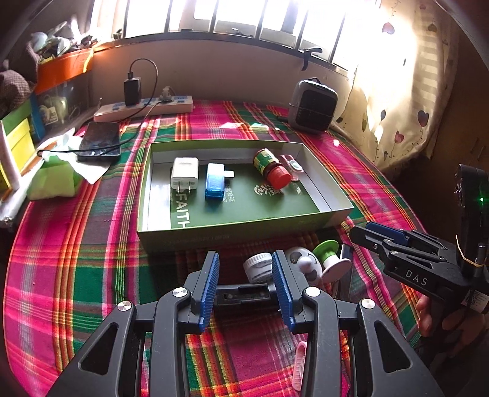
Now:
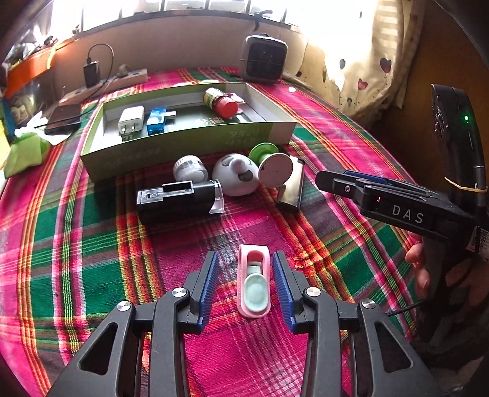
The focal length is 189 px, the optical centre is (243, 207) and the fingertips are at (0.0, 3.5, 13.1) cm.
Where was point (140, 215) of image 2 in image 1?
[215, 313]
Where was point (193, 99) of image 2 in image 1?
[246, 155]
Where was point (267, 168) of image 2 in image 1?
[331, 271]
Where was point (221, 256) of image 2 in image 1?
[283, 346]
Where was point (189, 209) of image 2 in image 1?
[261, 309]
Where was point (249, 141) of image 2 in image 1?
[309, 226]
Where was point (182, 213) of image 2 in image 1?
[253, 311]
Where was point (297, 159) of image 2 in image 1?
[349, 248]
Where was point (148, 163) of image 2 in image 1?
[212, 244]
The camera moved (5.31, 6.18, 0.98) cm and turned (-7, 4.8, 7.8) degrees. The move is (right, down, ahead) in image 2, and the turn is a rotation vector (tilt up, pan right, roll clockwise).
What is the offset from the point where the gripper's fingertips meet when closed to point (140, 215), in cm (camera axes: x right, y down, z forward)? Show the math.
Same point in image 1: (215, 313)
Lens distortion: too large to triangulate
Depth ≈ 12.3 cm
Right of the camera ≈ -7.6 cm
Down from the camera ≈ 0.6 cm
Offset = (right, down, depth) - fingertips = (-7.6, 0.6, 12.3) - (0.0, 3.5, 13.1) = (-7.6, -2.9, -0.8) cm
Between the fingers? no
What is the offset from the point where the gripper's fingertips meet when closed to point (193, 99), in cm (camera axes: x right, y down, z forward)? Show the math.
Same point in image 1: (246, 155)
Lens distortion: too large to triangulate
Depth ≈ 25.9 cm
Right of the camera ≈ -8.1 cm
Down from the camera ≈ -17.3 cm
Offset = (right, down, depth) - fingertips = (-8.1, -17.3, 25.9) - (0.0, 3.5, 13.1) = (-8.1, -20.8, 12.8) cm
Between the fingers? no
